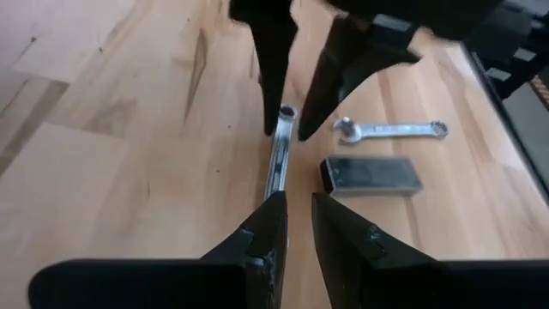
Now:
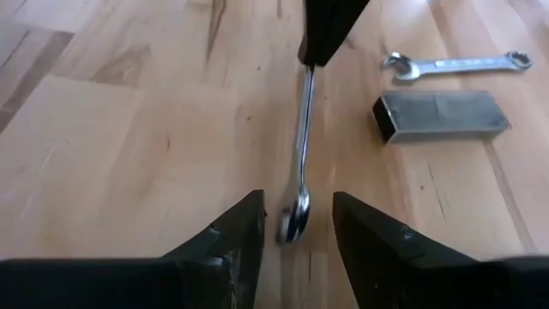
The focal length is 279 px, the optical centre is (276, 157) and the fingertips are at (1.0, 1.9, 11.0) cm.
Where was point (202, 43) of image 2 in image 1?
[182, 99]
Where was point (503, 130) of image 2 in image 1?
[419, 190]
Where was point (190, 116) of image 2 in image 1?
[169, 167]
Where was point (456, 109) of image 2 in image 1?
[384, 172]
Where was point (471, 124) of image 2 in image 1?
[394, 184]
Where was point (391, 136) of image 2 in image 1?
[331, 192]
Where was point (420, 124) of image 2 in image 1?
[354, 184]
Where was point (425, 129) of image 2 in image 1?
[357, 188]
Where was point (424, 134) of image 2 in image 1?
[356, 192]
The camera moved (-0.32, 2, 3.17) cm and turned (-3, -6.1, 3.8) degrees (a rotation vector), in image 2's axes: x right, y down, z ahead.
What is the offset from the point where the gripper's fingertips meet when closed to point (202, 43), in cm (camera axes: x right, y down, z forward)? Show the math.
In image 1: (182, 99)
Lens distortion: small
Without the rotation = (182, 99) rotated by (3, 6.1, -3.8) degrees = (209, 91)
Disparity in y = 91 - 43 = 48 px
Pixels from centre = 91 - 157 = -66 px
Depth = (focal length * move down - pixels from centre * move ahead) / disparity = (279 * 2 - (-66) * 3.17) / 48 = (558 - (-209.22)) / 48 = 767.22 / 48 = 16.0 cm
Right of the camera = (x - centre x) * depth / focal length = (202 - 276) * 16.0 / 279 = -4.2 cm
Down from the camera = (y - centre y) * depth / focal length = (43 - 157) * 16.0 / 279 = -6.5 cm
From the fingertips = (right, down, depth) - fingertips = (-4.2, -6.5, 16.0) - (1.0, 1.9, 11.0) = (-5.2, -8.4, 5.0) cm
Would the fingertips close on that exact spot? no
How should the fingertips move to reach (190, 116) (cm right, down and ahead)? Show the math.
In image 1: (169, 167)
Lens distortion: small
Without the rotation = (169, 167) rotated by (3, 6.1, -3.8) degrees = (202, 158)
Disparity in y = 158 - 116 = 42 px
Pixels from centre = 158 - 157 = 1 px
Depth = (focal length * move down - pixels from centre * move ahead) / disparity = (279 * 2 - 1 * 3.17) / 42 = (558 - 3.17) / 42 = 554.83 / 42 = 13.2 cm
Right of the camera = (x - centre x) * depth / focal length = (190 - 276) * 13.2 / 279 = -4.1 cm
Down from the camera = (y - centre y) * depth / focal length = (116 - 157) * 13.2 / 279 = -1.9 cm
From the fingertips = (right, down, depth) - fingertips = (-4.1, -1.9, 13.2) - (1.0, 1.9, 11.0) = (-5.1, -3.8, 2.2) cm
Would the fingertips close on that exact spot? no
